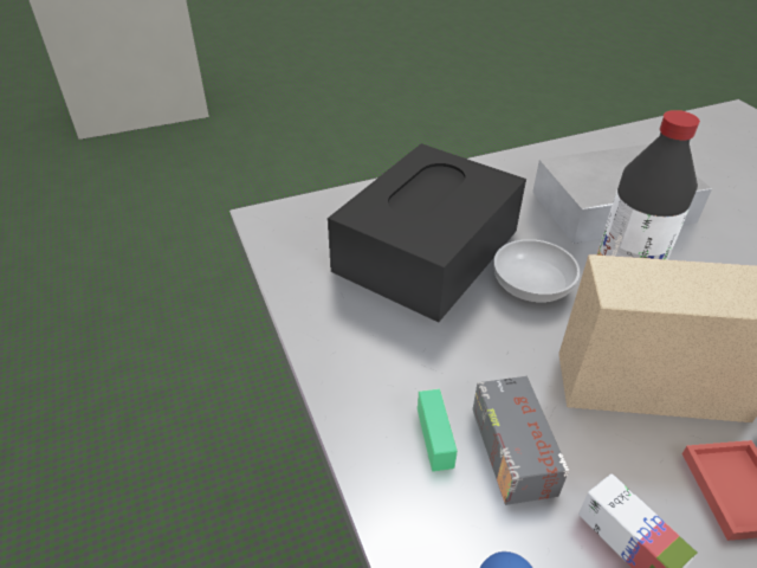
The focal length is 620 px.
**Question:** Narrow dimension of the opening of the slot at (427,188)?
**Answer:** 0.053 m

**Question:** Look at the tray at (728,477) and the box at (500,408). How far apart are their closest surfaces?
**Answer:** 0.117 m

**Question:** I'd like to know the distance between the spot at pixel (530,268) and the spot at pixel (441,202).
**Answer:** 0.128 m

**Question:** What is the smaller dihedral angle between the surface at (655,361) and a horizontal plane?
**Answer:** 90°

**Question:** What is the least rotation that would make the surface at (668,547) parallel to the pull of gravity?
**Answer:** 90°

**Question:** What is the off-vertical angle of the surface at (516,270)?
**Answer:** 90°

